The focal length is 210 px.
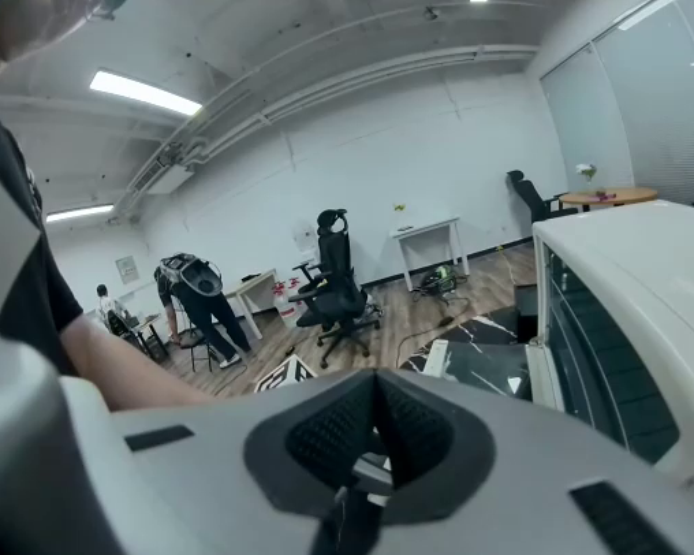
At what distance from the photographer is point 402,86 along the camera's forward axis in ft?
6.987

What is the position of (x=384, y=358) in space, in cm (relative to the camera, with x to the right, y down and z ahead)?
(28.3, 64.0, 153.9)

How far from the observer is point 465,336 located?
1.543 ft

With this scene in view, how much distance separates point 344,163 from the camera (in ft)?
8.704

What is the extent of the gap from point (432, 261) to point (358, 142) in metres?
2.012

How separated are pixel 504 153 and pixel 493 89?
101.5cm

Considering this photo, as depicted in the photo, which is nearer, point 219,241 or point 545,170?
point 545,170

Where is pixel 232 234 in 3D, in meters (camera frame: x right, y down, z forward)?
(-2.000, -0.722, 3.371)

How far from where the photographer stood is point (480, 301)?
170.3 centimetres

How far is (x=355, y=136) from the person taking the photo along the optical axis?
2.499m

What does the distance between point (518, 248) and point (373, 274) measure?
2.255 metres

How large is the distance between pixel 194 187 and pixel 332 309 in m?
3.751

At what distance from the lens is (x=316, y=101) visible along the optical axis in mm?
2122

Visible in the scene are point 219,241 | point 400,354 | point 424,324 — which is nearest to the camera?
point 400,354

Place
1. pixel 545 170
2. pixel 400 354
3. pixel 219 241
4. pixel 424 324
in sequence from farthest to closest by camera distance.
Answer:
1. pixel 219 241
2. pixel 545 170
3. pixel 424 324
4. pixel 400 354

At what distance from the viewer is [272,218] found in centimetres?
312.7

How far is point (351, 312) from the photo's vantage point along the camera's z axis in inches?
62.46

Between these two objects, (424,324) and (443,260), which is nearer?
(424,324)

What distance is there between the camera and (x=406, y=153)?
8.000ft

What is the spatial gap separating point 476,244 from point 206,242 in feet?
15.241

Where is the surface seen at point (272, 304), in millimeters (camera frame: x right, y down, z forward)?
(-1329, 478, 3622)

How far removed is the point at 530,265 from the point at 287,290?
3167mm

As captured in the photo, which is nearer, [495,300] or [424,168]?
[495,300]
